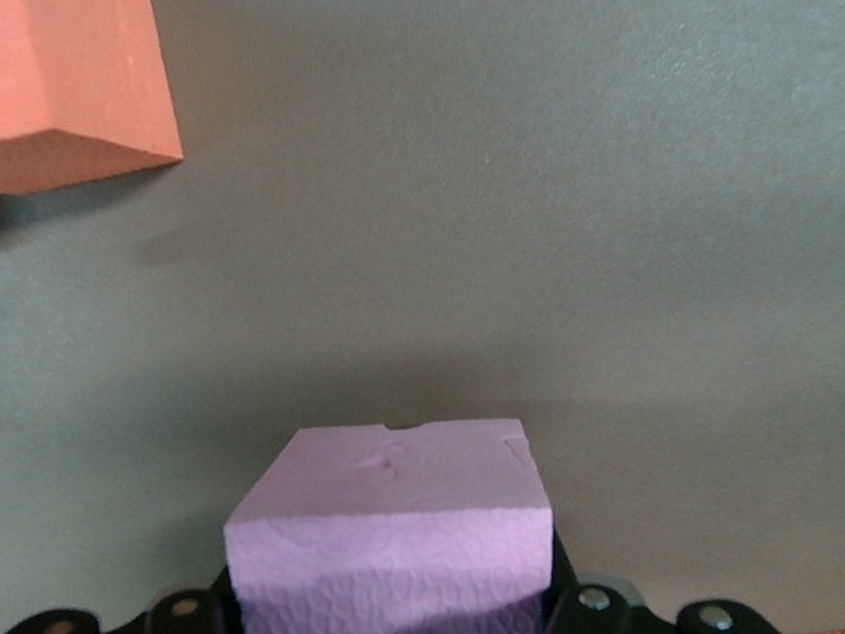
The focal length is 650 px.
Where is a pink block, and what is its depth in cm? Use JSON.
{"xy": [390, 553], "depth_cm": 11.5}
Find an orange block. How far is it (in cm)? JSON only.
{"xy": [39, 79], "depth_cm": 14.3}
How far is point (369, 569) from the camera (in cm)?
11.6
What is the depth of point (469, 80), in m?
0.193
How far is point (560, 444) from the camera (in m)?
0.201
